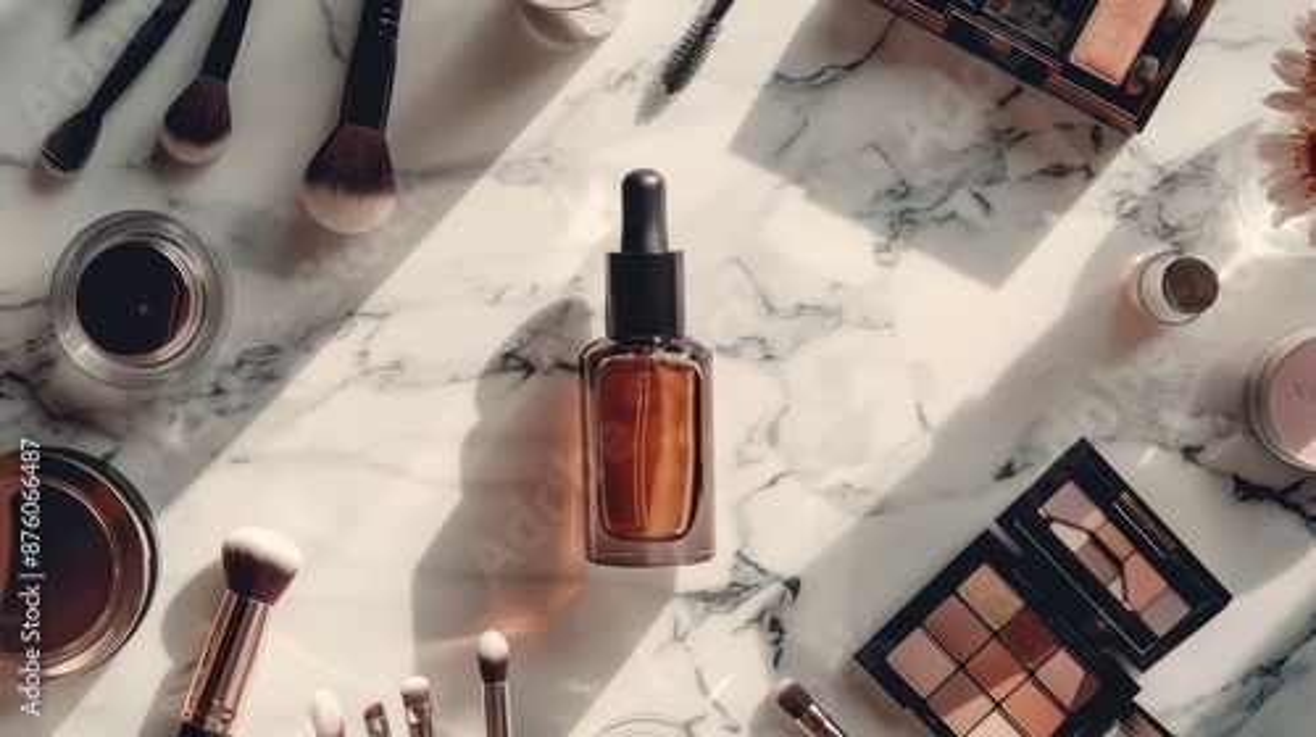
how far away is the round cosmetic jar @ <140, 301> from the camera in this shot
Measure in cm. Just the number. 57.9
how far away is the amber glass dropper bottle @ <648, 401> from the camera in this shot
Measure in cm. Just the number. 58.1
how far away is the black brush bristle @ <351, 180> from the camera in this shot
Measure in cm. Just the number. 57.7
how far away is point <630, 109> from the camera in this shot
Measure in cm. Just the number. 60.2
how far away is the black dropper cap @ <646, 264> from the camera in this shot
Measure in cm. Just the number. 56.3
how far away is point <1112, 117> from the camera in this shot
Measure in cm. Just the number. 60.1
